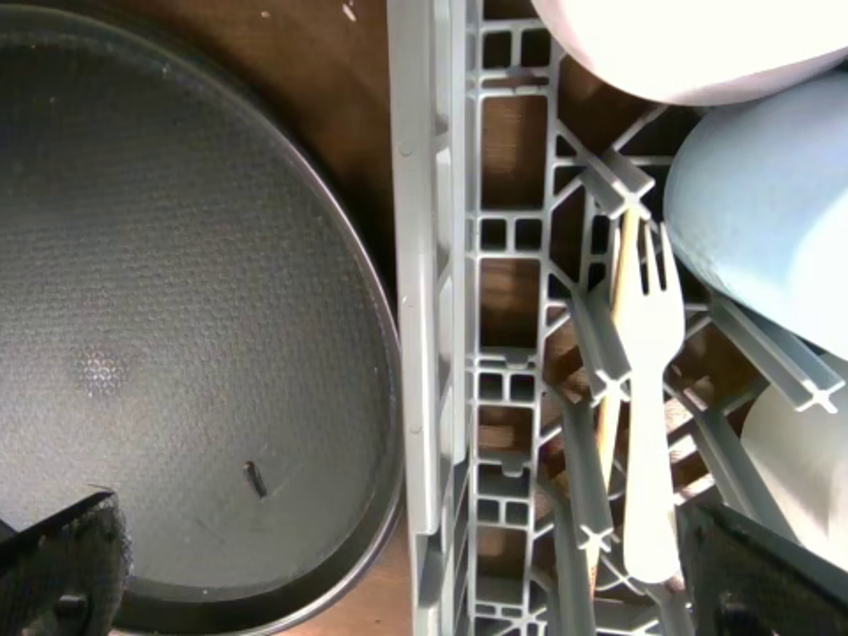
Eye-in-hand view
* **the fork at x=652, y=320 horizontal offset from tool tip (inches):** right 4
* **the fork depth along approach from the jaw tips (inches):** 5
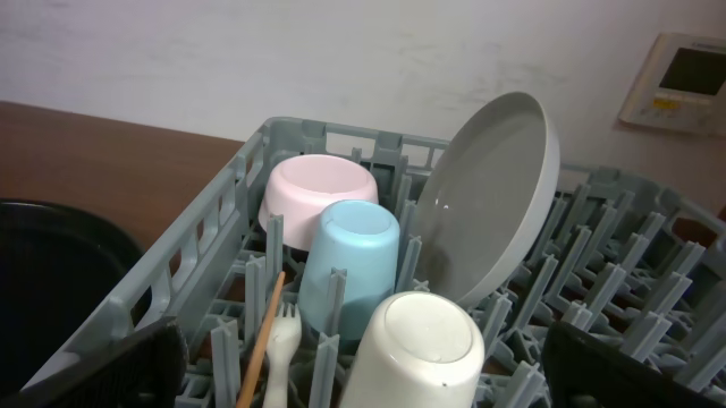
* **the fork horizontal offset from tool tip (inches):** left 2
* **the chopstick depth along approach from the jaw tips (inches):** 4
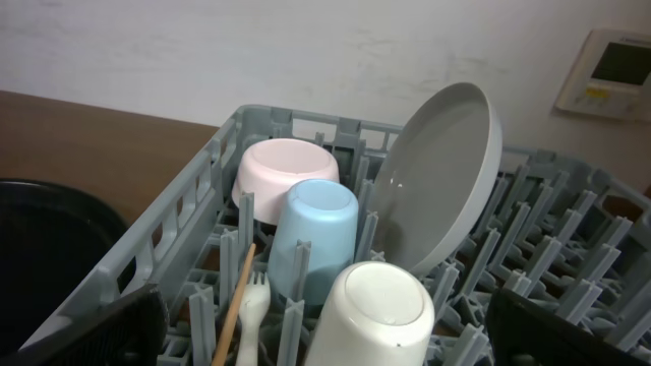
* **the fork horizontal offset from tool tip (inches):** left 2
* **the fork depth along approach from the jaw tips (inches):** 5
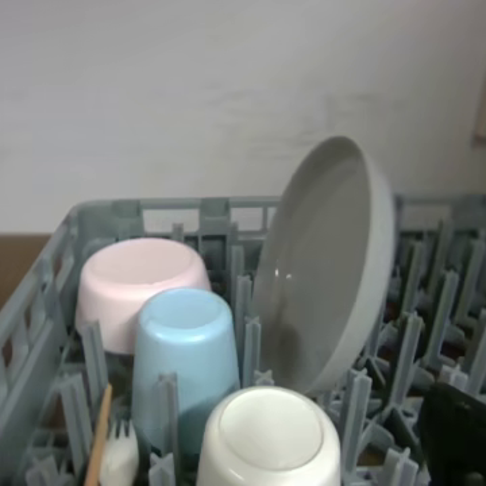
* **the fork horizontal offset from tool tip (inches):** left 2
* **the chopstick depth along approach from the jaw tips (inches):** 4
